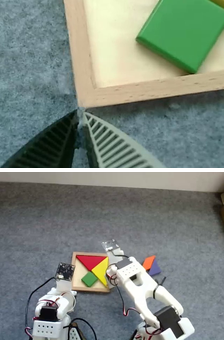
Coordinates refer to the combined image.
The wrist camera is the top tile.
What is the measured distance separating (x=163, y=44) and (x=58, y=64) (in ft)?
0.184

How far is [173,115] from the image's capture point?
0.131 m

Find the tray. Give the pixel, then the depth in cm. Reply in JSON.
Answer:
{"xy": [74, 33], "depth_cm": 12.8}

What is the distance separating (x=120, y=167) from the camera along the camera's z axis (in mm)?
86

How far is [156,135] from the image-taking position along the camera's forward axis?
130 millimetres

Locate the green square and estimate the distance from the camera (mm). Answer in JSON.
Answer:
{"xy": [184, 25], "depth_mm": 121}

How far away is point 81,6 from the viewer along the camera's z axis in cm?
13.0

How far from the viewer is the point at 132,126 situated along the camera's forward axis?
0.130m

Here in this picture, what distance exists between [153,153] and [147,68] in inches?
1.78

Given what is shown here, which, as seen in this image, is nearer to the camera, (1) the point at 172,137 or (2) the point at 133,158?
(2) the point at 133,158

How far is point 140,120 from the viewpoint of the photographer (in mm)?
131

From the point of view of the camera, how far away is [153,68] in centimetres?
12.9

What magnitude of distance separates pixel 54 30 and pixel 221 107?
0.098 m

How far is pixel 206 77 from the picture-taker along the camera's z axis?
0.124 metres

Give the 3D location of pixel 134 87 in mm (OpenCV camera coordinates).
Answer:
(12, 2, 125)

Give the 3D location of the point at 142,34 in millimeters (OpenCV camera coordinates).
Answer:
(15, -25, 121)

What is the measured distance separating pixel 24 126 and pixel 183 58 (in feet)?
0.298
